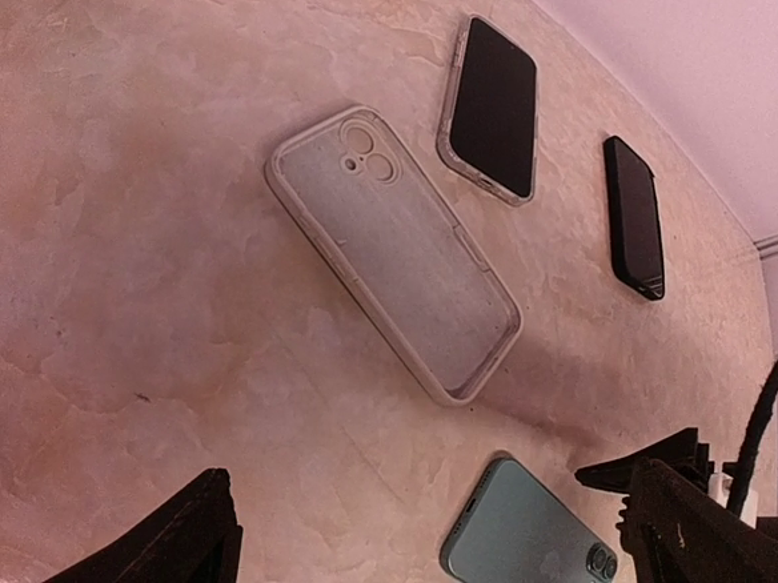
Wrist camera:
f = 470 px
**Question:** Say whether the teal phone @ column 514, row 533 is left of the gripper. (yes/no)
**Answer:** no

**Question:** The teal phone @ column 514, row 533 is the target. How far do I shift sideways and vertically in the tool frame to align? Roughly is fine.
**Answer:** Move the gripper 2 inches to the right and 5 inches down.

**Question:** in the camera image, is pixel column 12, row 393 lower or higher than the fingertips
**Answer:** In the camera image, pixel column 12, row 393 appears higher than the fingertips.

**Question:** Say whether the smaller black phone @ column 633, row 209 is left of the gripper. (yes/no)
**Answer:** no

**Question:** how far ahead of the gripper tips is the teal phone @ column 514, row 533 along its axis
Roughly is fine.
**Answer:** Estimated 3 inches.

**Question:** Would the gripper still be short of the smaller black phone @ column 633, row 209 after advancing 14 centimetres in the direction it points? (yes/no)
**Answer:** yes

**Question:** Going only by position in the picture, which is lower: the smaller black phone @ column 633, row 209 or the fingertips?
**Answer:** In the picture, the fingertips appear lower than the smaller black phone @ column 633, row 209.

